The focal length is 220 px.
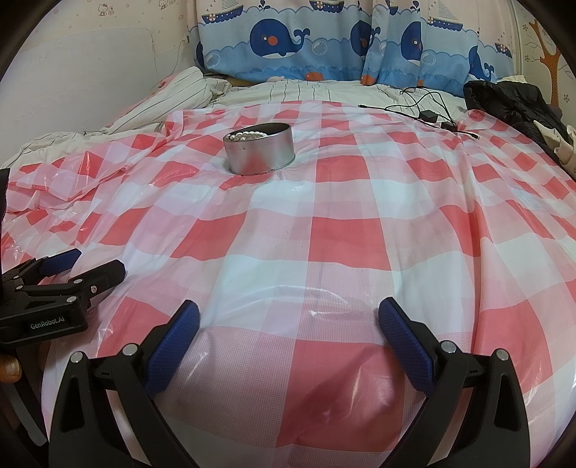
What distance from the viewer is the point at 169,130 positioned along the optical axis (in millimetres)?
439

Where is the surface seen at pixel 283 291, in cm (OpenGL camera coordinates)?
(-0.3, -2.9, -12.5)

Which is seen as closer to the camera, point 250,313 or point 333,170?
point 250,313

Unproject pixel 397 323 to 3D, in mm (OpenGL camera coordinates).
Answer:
(49, -37, -86)

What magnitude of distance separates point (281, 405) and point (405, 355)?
57 mm

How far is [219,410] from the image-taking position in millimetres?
75

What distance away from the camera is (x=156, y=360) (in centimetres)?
6.5

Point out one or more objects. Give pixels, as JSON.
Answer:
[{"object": "beads", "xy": [248, 135]}]

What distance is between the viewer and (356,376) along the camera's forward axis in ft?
0.275

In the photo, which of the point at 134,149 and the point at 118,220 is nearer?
the point at 118,220

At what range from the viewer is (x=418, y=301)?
10.8 centimetres

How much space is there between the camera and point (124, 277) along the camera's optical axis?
0.447 ft

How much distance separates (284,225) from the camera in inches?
6.87

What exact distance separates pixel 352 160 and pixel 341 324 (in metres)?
0.196

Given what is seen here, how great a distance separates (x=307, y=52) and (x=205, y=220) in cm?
106.9

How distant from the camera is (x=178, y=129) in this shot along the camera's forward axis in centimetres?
45.6

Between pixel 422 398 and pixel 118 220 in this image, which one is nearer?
pixel 422 398

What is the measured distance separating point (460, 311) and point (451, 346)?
4.5 centimetres
